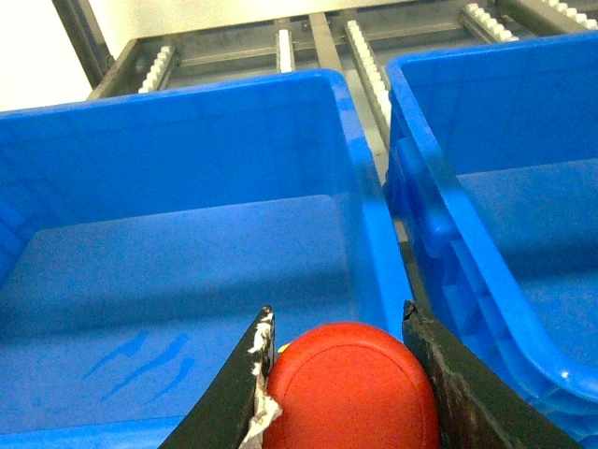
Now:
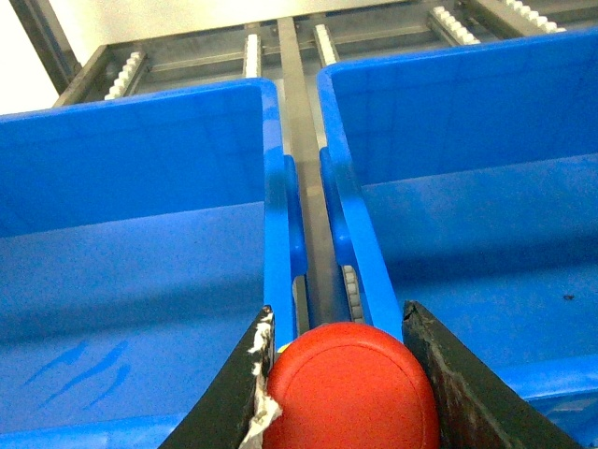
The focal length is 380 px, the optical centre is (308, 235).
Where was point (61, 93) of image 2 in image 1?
[95, 85]
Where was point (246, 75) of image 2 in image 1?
[281, 69]
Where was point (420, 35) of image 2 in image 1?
[451, 32]
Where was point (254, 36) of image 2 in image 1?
[285, 31]
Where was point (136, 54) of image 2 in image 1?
[167, 48]
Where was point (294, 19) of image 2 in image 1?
[326, 14]
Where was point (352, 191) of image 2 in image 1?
[450, 181]
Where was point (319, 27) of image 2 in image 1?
[350, 23]
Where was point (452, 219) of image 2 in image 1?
[511, 215]
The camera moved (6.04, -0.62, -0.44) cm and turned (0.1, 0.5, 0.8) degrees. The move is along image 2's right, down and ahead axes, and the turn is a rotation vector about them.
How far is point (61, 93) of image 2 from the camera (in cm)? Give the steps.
In image 1: (95, 85)
Lens distortion: small
Without the rotation = (95, 85) rotated by (-0.1, -0.5, -0.8) degrees = (89, 88)
Parallax in x = 89 - 61 = 28 px
Pixels from centre = 89 - 308 = -219 px
Depth = (focal length * move right - pixels from centre * move ahead) / parallax = (380 * 6.04 - (-219) * (-0.44)) / 28 = (2295.2 - 96.36) / 28 = 2198.84 / 28 = 78.5 cm
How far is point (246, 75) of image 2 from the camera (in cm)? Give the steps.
In image 1: (281, 69)
Lens distortion: small
Without the rotation = (281, 69) rotated by (-0.1, -0.5, -0.8) degrees = (275, 70)
Parallax in x = 275 - 246 = 29 px
Pixels from centre = 275 - 308 = -33 px
Depth = (focal length * move right - pixels from centre * move ahead) / parallax = (380 * 6.04 - (-33) * (-0.44)) / 29 = (2295.2 - 14.52) / 29 = 2280.68 / 29 = 78.6 cm
